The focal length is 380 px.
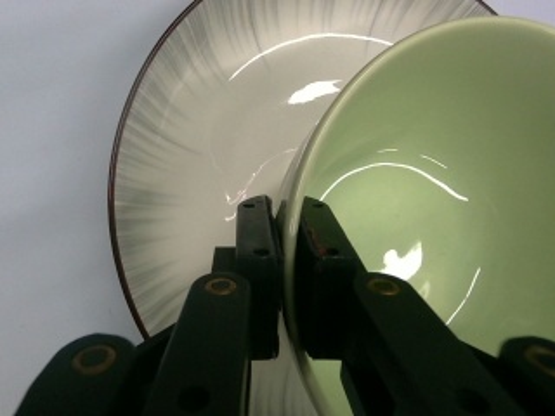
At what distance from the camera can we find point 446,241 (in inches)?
7.60

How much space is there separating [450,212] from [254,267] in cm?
14.4

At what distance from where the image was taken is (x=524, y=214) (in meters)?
0.18

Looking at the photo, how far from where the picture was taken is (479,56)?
12.2cm

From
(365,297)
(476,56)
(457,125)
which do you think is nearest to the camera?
(365,297)

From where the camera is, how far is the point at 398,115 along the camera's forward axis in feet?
0.53

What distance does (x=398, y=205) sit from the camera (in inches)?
7.38

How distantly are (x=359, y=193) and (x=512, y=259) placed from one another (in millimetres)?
79

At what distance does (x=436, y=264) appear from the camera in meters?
0.19

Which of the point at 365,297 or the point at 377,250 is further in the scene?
the point at 377,250

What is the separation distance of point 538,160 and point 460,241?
4.8cm

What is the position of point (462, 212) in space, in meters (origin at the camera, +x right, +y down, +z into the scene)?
(0.089, 0.002, 0.192)

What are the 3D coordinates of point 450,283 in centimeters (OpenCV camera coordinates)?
(8.5, 3.7, 19.4)

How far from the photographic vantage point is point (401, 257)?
18.9 centimetres

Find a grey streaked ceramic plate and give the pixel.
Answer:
[179,163]

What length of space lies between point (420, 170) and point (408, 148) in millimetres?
14

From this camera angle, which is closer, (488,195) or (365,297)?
(365,297)

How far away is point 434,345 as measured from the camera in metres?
0.06
